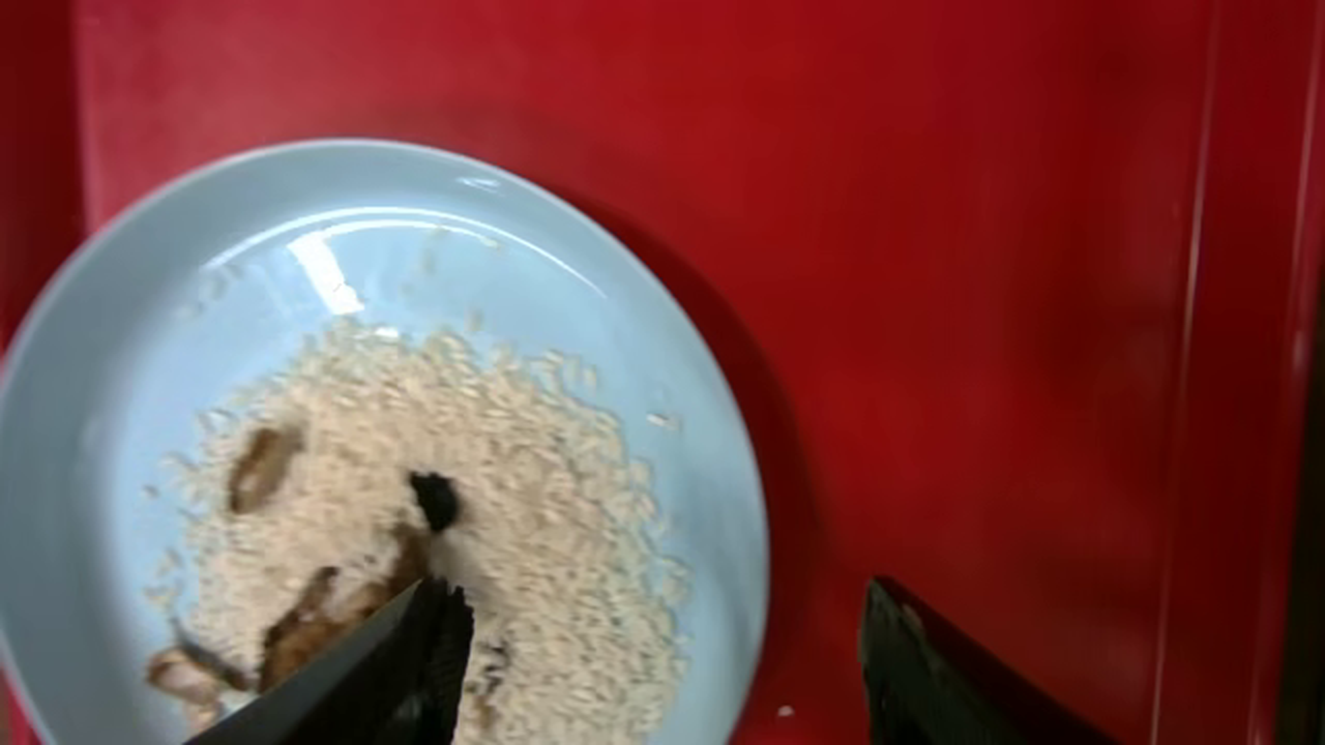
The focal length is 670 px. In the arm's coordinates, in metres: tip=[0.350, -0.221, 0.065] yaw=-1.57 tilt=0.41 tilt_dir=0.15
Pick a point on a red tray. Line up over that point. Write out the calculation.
Red tray: pixel (963, 199)
Going straight down, the gripper lands at: (676, 503)
Error right in the image ≈ 0.066 m
Error up in the image ≈ 0.072 m
Image right, in the arm's axes = (cos(yaw), sin(yaw)) = (cos(-1.57), sin(-1.57)) = (0.001, -1.000)
Image up, in the arm's axes = (-sin(yaw), cos(yaw)) = (1.000, 0.001)
Move = error right × image right + error up × image up = 0.066 × (0.001, -1.000) + 0.072 × (1.000, 0.001) = (0.072, -0.066) m
Goal = tip + move = (0.350, -0.221) + (0.072, -0.066) = (0.422, -0.287) m
Distance to move = √(0.072² + (-0.066)²) = 0.098 m
Lined up to begin with (within 0.02 m)? 0.098 ≥ 0.02, so no
